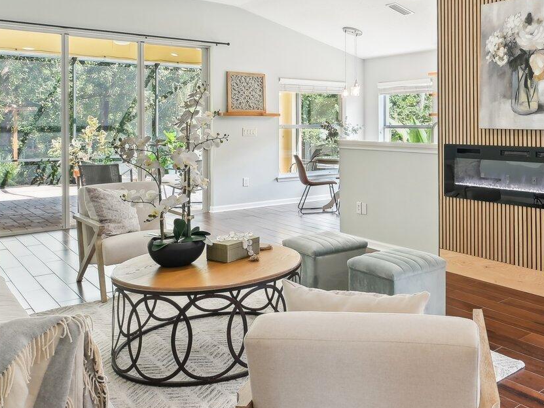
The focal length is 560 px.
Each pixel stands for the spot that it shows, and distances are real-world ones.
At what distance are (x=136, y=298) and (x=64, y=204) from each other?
11.8ft

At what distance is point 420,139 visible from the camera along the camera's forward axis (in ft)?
25.8

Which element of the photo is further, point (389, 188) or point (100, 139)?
point (100, 139)

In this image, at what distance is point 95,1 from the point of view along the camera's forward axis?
24.3 feet

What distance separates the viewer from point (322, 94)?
31.4 ft

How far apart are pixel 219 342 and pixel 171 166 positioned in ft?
3.38

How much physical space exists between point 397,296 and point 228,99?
7116 mm

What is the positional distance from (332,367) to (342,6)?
6884 millimetres

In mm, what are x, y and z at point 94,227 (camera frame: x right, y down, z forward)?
(-1169, 125, 4505)

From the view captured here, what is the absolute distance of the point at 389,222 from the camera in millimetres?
5288

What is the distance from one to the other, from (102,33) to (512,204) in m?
5.61

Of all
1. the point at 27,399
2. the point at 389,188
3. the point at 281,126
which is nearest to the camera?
the point at 27,399

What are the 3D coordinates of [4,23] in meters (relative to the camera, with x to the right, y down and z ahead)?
(-2.82, -2.05, 6.98)

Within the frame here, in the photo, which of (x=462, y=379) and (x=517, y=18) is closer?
(x=462, y=379)

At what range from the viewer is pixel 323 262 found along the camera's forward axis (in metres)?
3.70

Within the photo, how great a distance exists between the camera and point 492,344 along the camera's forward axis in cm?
304

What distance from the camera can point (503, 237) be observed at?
407 cm

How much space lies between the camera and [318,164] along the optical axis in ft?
30.4

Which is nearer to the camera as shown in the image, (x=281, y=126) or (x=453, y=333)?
(x=453, y=333)

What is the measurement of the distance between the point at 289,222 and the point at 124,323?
3828mm

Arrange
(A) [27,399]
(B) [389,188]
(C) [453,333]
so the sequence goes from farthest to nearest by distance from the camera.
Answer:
(B) [389,188] → (A) [27,399] → (C) [453,333]

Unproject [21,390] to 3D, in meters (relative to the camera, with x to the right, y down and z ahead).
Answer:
(-0.64, 0.49, 1.88)

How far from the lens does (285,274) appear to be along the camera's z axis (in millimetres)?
2981
